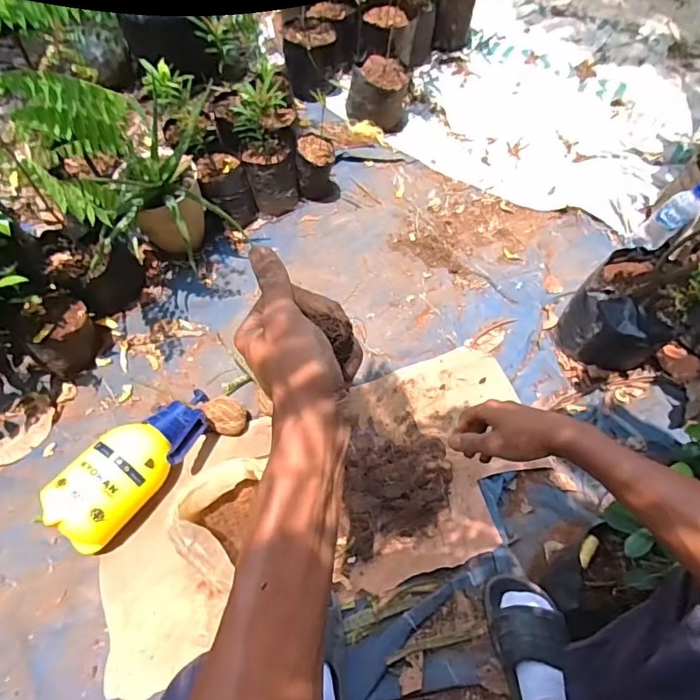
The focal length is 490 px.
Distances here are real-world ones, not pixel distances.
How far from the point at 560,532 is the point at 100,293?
99.5 centimetres

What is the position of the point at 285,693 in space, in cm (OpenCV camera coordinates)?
(-3.2, 17.3, 24.9)

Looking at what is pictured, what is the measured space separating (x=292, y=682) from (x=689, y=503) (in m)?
0.305

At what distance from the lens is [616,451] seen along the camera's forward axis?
1.372ft

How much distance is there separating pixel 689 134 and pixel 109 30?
1.616 meters

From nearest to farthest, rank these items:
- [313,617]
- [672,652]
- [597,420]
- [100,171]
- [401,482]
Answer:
1. [313,617]
2. [672,652]
3. [401,482]
4. [597,420]
5. [100,171]

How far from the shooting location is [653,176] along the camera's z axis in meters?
1.257

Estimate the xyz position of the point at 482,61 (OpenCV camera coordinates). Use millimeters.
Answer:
(414, -903, 1533)

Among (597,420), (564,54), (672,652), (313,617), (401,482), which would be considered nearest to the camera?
(313,617)

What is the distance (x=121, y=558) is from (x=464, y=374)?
0.703 meters

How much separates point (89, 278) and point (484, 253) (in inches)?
34.03

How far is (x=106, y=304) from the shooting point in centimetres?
105.0

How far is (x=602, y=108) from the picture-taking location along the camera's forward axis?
4.583ft

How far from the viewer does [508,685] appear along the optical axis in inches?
27.84

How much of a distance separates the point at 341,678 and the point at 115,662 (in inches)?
13.56

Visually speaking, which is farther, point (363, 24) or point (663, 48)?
point (663, 48)

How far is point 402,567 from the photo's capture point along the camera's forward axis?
0.795 meters

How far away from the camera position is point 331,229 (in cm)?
118.5

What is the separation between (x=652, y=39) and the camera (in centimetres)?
157.2

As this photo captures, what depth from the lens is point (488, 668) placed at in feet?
2.369

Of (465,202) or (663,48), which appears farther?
(663,48)

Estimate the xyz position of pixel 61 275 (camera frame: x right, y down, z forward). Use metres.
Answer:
(-0.583, -0.151, 0.997)

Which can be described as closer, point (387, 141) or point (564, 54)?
point (387, 141)
